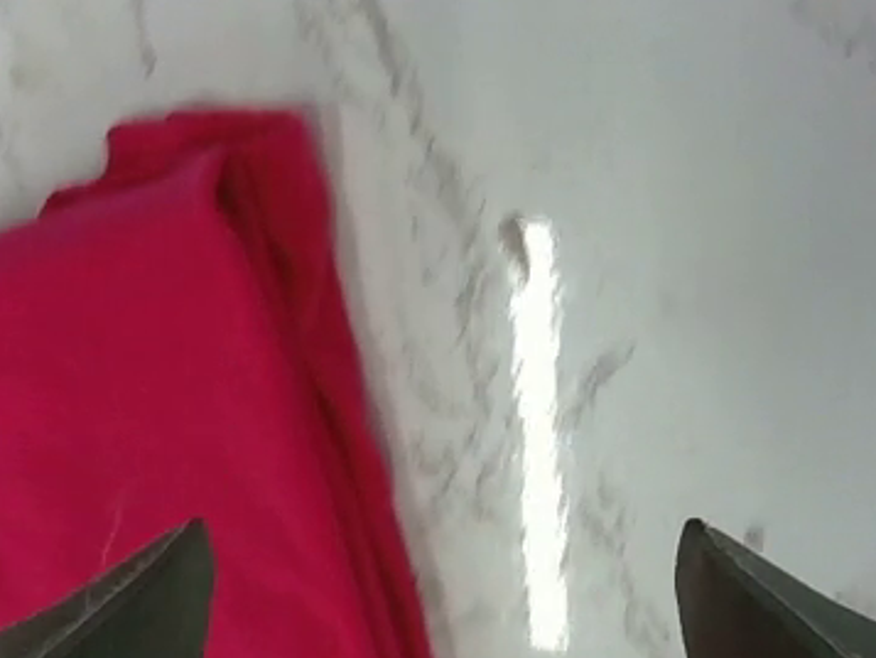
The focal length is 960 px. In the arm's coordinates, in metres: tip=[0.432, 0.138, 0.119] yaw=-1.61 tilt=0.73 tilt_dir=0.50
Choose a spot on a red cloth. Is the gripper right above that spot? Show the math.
Red cloth: pixel (119, 371)
Spot straight below the gripper: (619, 402)
Error right in the image ≈ -0.130 m
Error up in the image ≈ 0.003 m
Image right, in the arm's axes = (cos(yaw), sin(yaw)) = (cos(-1.61), sin(-1.61)) = (-0.039, -0.999)
Image up, in the arm's axes = (-sin(yaw), cos(yaw)) = (0.999, -0.039)
Move = error right · image right + error up · image up = -0.130 · (-0.039, -0.999) + 0.003 · (0.999, -0.039) = (0.008, 0.130) m
Target = tip + move = (0.432, 0.138) + (0.008, 0.130) = (0.440, 0.268) m
Length of the move = √(0.008² + 0.130²) = 0.130 m
Lined up (within 0.02 m)? 0.130 ≥ 0.02, so no
